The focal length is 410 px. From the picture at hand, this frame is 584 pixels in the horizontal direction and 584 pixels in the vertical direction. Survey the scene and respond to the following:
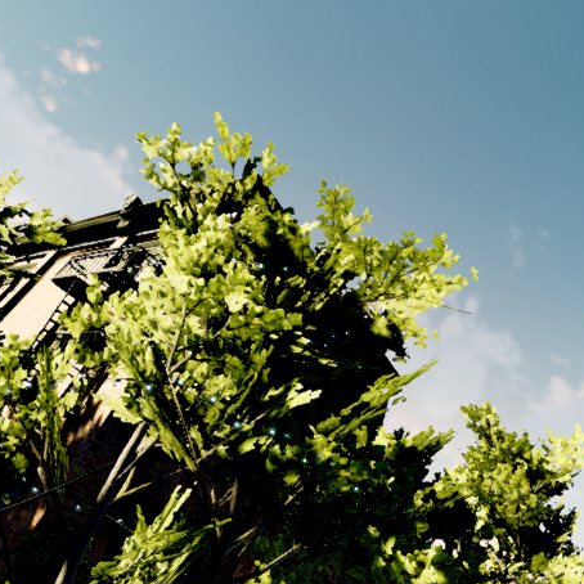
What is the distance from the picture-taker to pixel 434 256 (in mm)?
5119

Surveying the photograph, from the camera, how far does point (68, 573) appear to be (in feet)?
17.6

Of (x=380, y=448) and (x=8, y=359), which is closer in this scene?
(x=380, y=448)

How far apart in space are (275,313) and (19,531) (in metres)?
6.55

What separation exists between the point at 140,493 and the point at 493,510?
17876 mm

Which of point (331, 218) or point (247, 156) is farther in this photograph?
point (247, 156)

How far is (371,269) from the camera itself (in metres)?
5.43

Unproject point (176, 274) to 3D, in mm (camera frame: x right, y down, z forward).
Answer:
(-1063, -176, 4008)

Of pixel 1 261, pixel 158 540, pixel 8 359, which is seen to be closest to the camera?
pixel 158 540

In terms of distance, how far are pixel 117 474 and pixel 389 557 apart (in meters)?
5.70

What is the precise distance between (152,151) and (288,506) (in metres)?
5.39

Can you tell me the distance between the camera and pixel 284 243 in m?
5.57

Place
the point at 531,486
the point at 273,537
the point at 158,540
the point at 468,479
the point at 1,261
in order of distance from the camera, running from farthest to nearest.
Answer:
the point at 531,486
the point at 468,479
the point at 1,261
the point at 273,537
the point at 158,540

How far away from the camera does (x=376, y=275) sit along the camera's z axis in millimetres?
5460

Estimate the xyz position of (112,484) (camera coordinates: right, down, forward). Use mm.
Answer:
(-2288, 2473, 5795)

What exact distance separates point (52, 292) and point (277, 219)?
11789 millimetres

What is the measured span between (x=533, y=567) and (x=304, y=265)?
20089 millimetres

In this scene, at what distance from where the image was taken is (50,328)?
1257cm

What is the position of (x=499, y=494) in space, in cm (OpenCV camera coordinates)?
(1041, 1006, 2021)

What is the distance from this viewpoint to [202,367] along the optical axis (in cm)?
597

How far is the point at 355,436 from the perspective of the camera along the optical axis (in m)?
4.91

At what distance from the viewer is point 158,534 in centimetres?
392

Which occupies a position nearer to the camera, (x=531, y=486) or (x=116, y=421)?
(x=116, y=421)
